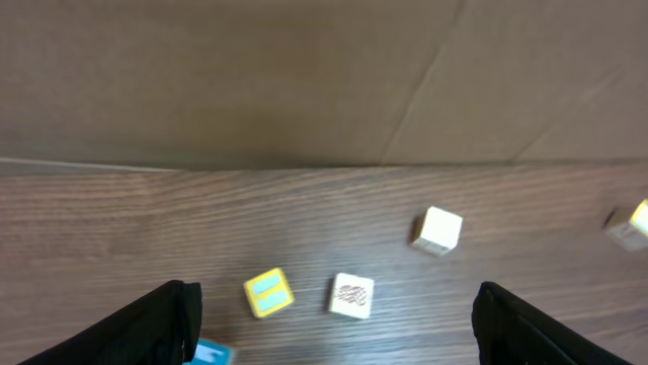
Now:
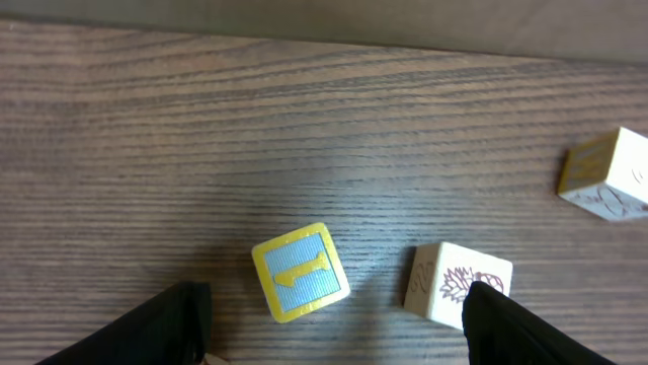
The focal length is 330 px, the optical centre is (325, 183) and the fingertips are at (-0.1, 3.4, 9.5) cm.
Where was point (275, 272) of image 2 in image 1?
[255, 293]
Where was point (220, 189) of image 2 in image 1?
[227, 255]
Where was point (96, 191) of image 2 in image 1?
[162, 262]
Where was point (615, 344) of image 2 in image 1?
[443, 322]
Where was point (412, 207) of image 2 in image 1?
[331, 257]
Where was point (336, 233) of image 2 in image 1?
[290, 274]
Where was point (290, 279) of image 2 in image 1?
[263, 296]
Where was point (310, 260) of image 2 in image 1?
[273, 286]
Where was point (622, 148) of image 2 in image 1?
[429, 218]
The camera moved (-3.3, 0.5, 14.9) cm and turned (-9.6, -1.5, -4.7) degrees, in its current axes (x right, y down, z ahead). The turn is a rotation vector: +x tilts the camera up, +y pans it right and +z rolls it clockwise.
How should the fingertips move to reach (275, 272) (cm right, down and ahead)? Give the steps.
In image 1: (255, 293)
Lens distortion: small
Corrected for the turn = (255, 293) rotated by (9.6, 1.5, 4.7) degrees = (260, 229)
Parallax in y = 229 − 272 = -43 px
Pixels from centre = 229 − 183 = 46 px
Depth = (focal length × move down − pixels from centre × move ahead) / parallax = (330 × 0.5 − 46 × 14.9) / (-43) = (165 − 685.4) / (-43) = -520.4 / (-43) = 12.1 cm
Right of the camera = (x − centre x) × depth / focal length = (275 − 325) × 12.1 / 330 = -1.8 cm
Down from the camera = (y − centre y) × depth / focal length = (272 − 183) × 12.1 / 330 = 3.3 cm
Offset = (right, down, depth) − fingertips = (-1.8, 3.3, 12.1) − (-0.1, 3.4, 9.5) = (-1.7, -0.1, 2.6) cm
Is that point where the fingertips would close? no
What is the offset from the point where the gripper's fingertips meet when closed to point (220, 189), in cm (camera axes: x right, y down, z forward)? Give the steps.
In image 1: (227, 255)
Lens distortion: small
Corrected for the turn = (227, 255) rotated by (9.6, 1.5, 4.7) degrees = (235, 191)
Parallax in x = 235 − 220 = 15 px
Pixels from centre = 235 − 325 = -90 px
Depth = (focal length × move right − pixels from centre × move ahead) / parallax = (330 × (-3.3) − (-90) × 14.9) / 15 = (-1089 − (-1341)) / 15 = 252 / 15 = 16.8 cm
Right of the camera = (x − centre x) × depth / focal length = (220 − 325) × 16.8 / 330 = -5.3 cm
Down from the camera = (y − centre y) × depth / focal length = (189 − 183) × 16.8 / 330 = 0.3 cm
Offset = (right, down, depth) − fingertips = (-5.3, 0.3, 16.8) − (-0.1, 3.4, 9.5) = (-5.2, -3.1, 7.3) cm
Is that point where the fingertips would close? no
